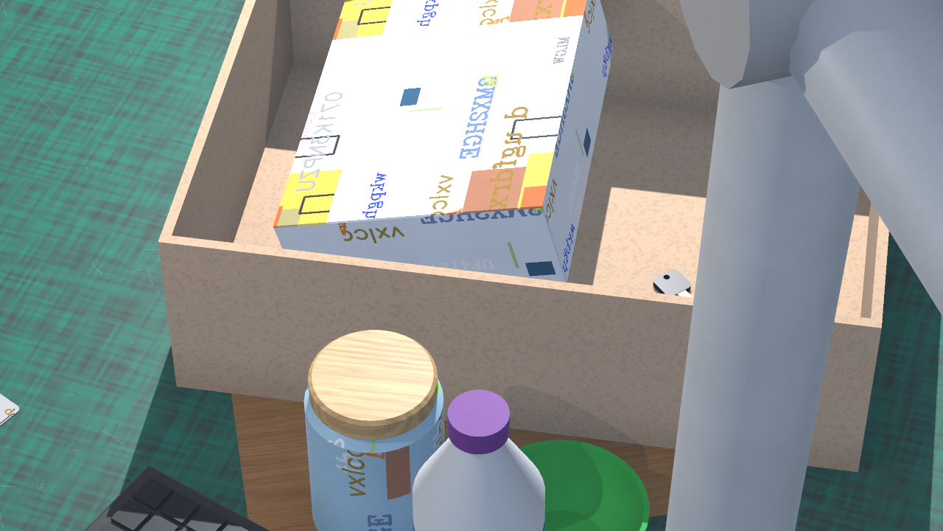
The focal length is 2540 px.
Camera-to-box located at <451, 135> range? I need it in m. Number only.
1.49
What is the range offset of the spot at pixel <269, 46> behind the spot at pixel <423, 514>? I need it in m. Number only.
0.36
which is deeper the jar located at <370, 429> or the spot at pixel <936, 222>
jar located at <370, 429>
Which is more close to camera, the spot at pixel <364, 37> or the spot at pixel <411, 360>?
spot at pixel <411, 360>
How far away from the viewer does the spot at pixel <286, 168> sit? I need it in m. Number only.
1.62
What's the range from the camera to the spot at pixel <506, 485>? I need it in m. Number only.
1.23
